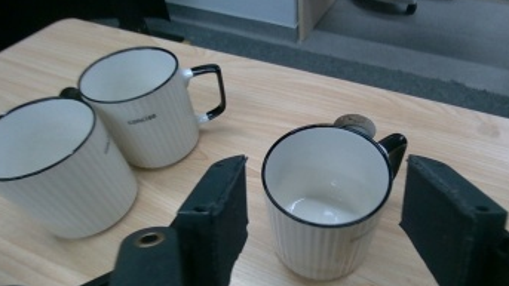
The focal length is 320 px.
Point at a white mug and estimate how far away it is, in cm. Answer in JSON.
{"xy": [58, 171], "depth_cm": 22.7}
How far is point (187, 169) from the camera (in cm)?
33.9
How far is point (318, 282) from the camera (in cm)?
26.2
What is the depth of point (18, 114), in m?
0.263
